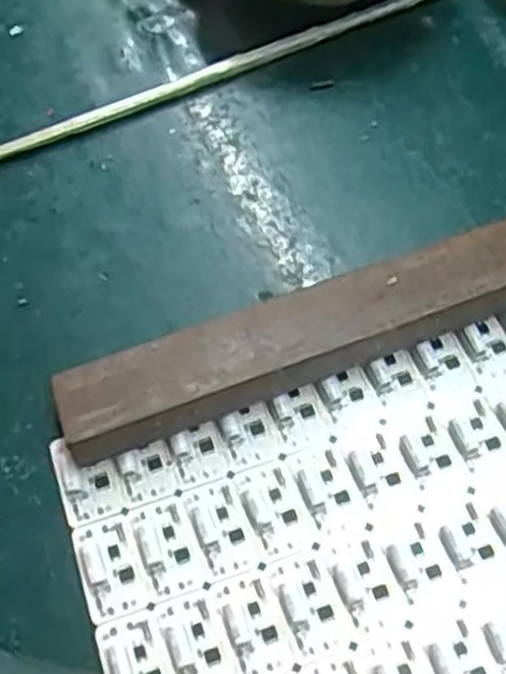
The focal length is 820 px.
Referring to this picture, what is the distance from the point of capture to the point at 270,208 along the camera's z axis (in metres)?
0.354

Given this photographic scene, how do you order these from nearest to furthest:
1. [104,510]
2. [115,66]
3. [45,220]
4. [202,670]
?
[202,670], [104,510], [45,220], [115,66]

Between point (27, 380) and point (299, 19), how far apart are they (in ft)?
0.692

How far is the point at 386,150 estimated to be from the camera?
36.4cm

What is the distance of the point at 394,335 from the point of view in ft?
0.987

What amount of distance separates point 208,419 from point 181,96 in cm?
16.5

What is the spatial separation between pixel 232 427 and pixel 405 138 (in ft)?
0.514

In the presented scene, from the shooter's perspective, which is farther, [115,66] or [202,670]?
[115,66]

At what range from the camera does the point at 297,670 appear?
0.267 meters

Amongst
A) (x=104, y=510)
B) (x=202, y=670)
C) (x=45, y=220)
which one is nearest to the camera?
(x=202, y=670)

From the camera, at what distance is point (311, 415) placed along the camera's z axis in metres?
0.308

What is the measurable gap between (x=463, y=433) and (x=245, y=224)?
127 mm

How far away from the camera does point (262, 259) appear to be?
342 mm

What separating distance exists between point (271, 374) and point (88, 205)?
123 millimetres

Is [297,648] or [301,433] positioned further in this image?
[301,433]

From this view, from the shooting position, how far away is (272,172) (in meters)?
0.362

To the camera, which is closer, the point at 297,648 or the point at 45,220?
the point at 297,648

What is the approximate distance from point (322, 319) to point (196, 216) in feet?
0.277

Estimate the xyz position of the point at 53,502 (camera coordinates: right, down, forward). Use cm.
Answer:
(-7.2, 6.0, 29.9)

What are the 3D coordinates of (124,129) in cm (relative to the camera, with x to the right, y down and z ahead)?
(-5.8, -9.4, 37.8)

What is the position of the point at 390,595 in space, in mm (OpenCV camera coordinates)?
(47, 88, 276)

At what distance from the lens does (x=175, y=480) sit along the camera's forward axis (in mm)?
299

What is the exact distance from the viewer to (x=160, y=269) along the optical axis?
341 mm
